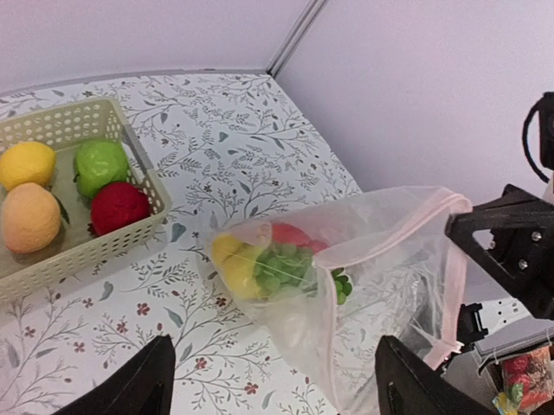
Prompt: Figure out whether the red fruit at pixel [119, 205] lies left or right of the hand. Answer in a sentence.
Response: Compared with the jaws, the red fruit at pixel [119, 205] is off to the left.

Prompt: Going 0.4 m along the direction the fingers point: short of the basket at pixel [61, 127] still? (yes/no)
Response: No

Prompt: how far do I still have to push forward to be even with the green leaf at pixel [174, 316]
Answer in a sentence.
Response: The axial distance from the jaws to the green leaf at pixel [174, 316] is 17.8 cm.

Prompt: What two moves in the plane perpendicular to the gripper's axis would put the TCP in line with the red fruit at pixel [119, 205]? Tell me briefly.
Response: It's 17.2 cm left and 4.2 cm down.

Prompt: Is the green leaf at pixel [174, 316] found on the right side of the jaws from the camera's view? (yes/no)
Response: No

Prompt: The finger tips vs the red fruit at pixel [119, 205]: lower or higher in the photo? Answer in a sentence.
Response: In the photo, the finger tips appear lower than the red fruit at pixel [119, 205].

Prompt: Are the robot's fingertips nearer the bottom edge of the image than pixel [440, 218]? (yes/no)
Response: Yes.

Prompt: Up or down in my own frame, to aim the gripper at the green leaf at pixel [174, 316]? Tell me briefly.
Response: Move the gripper down.

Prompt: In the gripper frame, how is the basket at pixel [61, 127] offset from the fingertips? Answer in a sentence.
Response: It's 30.0 cm left, 4.2 cm up and 28.1 cm forward in the gripper's frame.

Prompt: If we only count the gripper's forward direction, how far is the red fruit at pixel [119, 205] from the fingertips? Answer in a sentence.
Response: The fingertips would come level with the red fruit at pixel [119, 205] after a forward move of 20.4 cm.

